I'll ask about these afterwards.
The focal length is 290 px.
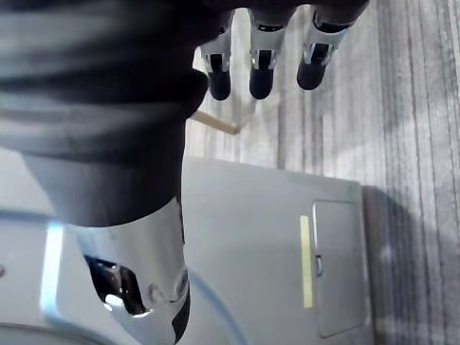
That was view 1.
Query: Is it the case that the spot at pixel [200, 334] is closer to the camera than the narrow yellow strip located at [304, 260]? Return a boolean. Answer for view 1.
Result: True
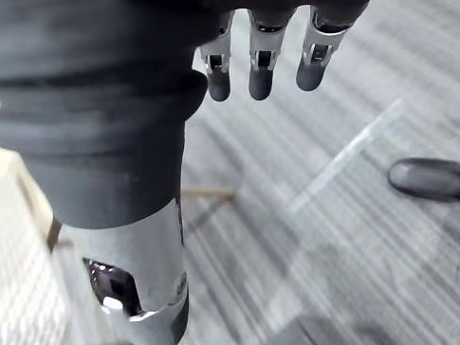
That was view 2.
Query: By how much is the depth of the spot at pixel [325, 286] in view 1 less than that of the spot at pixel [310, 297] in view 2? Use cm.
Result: 26.2 cm
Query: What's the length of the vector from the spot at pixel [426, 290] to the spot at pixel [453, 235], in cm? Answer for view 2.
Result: 10.4 cm
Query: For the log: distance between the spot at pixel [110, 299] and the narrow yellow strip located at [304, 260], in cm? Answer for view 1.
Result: 26.7 cm
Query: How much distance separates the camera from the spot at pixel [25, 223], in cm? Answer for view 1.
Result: 17.7 cm
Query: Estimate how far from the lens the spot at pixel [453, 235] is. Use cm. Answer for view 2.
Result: 47.7 cm
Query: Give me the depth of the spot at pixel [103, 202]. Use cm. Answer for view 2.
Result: 6.2 cm
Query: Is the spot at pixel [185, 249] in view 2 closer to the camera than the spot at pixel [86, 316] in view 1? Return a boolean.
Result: False
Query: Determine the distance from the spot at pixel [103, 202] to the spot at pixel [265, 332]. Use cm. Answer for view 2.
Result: 67.3 cm
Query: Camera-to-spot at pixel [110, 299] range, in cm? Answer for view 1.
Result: 7.6 cm
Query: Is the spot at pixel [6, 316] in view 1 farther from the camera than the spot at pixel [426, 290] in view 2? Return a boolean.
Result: False
